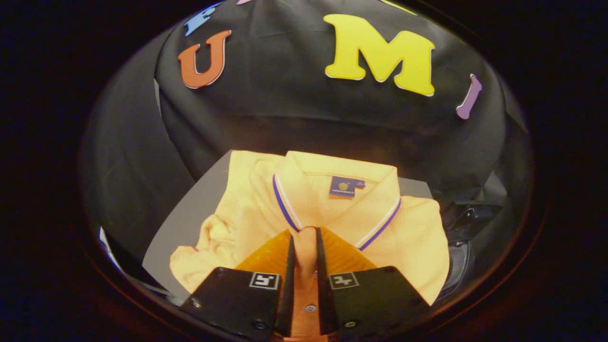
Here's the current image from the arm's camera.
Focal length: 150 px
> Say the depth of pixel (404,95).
~0.354 metres
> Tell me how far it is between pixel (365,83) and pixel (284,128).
~0.334 metres
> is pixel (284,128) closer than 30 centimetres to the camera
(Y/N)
N
